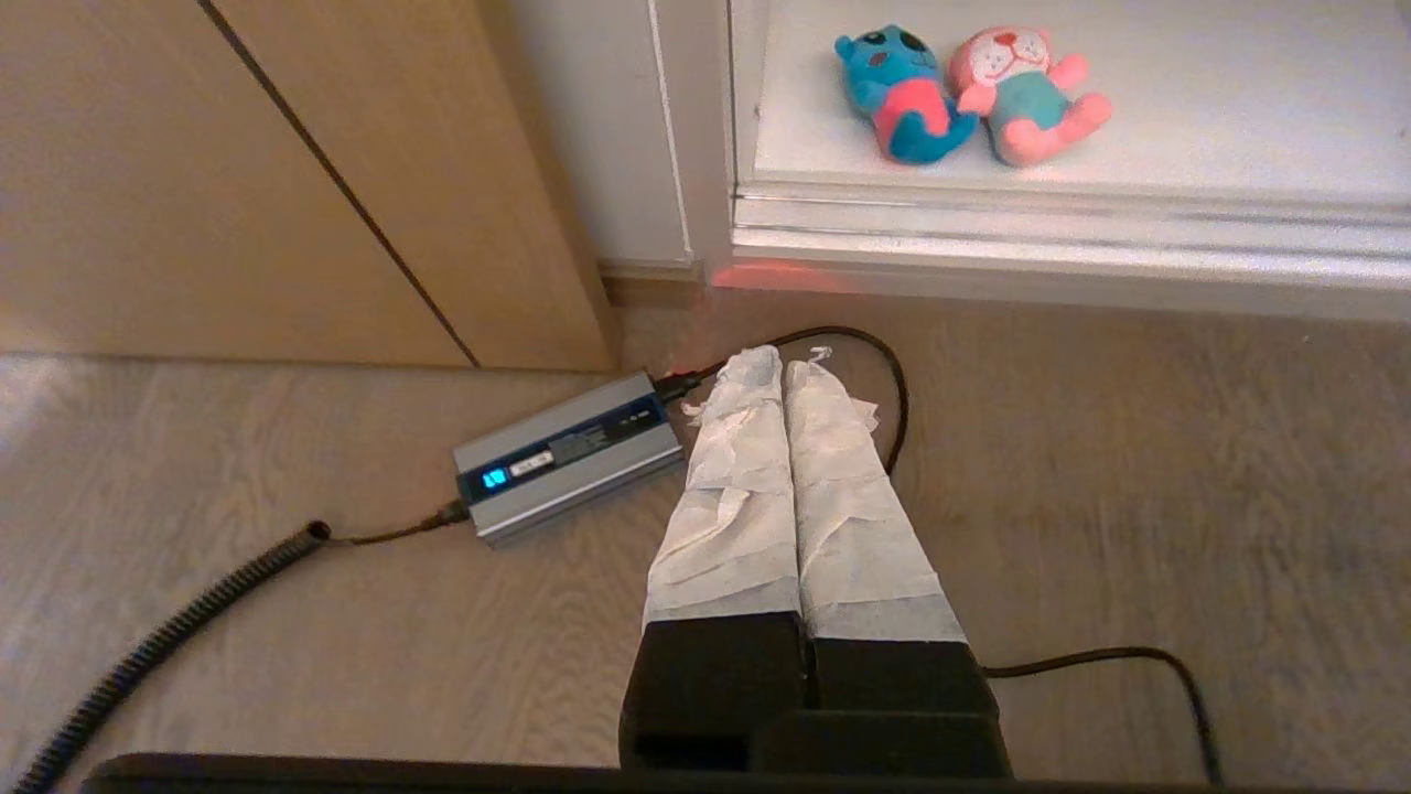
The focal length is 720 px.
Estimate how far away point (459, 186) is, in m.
0.526
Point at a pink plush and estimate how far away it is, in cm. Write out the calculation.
Location: (1011, 84)
Edge pixels: (981, 114), (1081, 56)
Size in pixels = sqrt((1081 - 981)^2 + (114 - 56)^2) = 116 px
Physical size ≈ 11.8 cm
Depth = focal length * physical size / size in pixels = 720 * 11.8 / 116 = 73.2 cm
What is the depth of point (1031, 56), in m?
0.750
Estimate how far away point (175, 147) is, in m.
0.509
